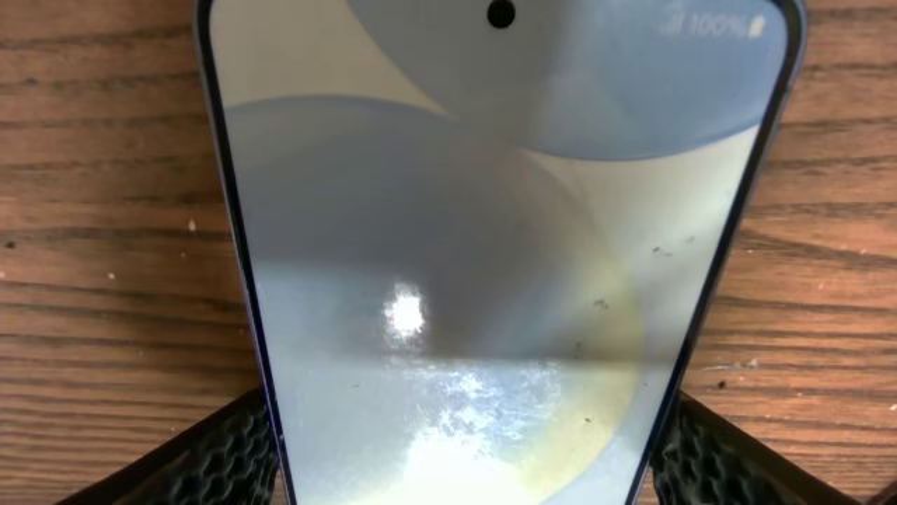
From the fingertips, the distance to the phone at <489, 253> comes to 43 millimetres.
